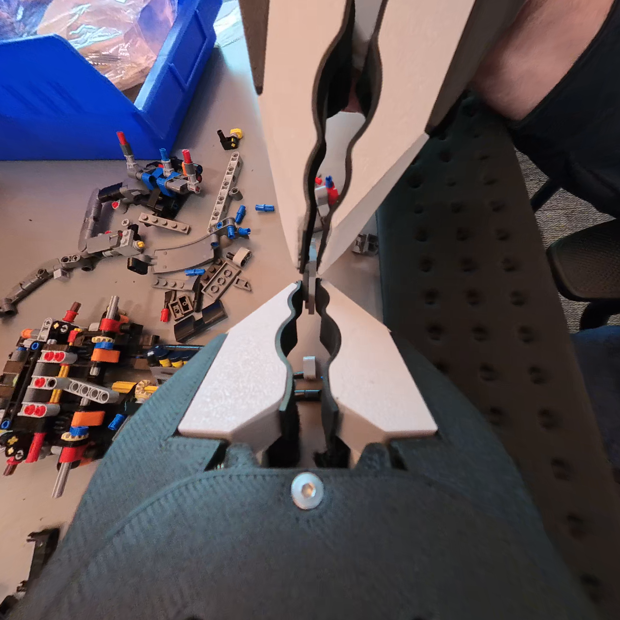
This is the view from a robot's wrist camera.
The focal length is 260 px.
the multicoloured car chassis seen at [60, 386] distance from lens (inches): 6.5
range the spot at [105, 328] to the multicoloured car chassis seen at [60, 386] (inches): 1.7
the grey table seen at [33, 201] depth (inches): 10.8
the spot at [388, 138] / the dark perforated panel seen at [470, 268] distance (inches): 4.1
Distance (the spot at [173, 225], the grey table seen at [33, 201]) (inches): 7.3
range to the spot at [173, 225] (inches): 8.7
the blue bin seen at [67, 100] camera depth (inches): 8.1
depth of the dark perforated panel seen at [470, 268] (inches): 6.3
